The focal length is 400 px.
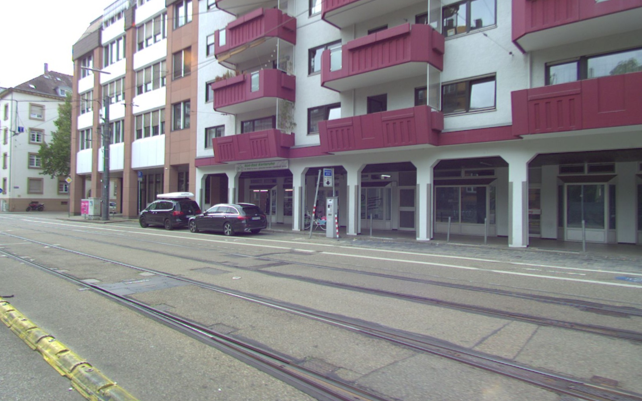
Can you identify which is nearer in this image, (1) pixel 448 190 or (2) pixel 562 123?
(2) pixel 562 123

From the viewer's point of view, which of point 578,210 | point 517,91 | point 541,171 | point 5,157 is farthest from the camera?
point 5,157

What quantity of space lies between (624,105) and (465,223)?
8.22 metres

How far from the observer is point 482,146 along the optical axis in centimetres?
1413

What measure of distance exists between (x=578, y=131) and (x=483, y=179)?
5.59 m

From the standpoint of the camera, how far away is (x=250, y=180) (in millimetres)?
27266

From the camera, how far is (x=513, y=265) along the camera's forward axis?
32.6 ft

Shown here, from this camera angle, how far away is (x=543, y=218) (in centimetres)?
1659

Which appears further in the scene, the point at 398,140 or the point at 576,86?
the point at 398,140

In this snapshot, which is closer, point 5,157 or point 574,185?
point 574,185

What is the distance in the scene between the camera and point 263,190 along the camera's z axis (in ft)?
84.9

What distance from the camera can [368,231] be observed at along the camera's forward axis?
19.2m

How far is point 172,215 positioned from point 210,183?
28.5 feet

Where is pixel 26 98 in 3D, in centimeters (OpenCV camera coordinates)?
(-3813, -1280, 4942)

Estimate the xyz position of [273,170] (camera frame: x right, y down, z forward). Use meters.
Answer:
(-2.47, -1.50, 20.72)

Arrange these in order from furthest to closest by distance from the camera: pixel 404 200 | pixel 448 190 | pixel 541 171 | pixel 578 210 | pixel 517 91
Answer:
pixel 404 200, pixel 448 190, pixel 541 171, pixel 578 210, pixel 517 91

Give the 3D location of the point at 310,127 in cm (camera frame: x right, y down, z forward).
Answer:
(-51, -350, 1980)

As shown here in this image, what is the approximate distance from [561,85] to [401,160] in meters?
5.88

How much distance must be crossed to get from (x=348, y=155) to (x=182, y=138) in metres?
13.1

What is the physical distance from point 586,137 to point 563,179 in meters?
4.05

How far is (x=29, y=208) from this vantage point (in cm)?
4931

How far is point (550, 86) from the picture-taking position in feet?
38.1

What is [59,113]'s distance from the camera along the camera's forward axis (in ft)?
160
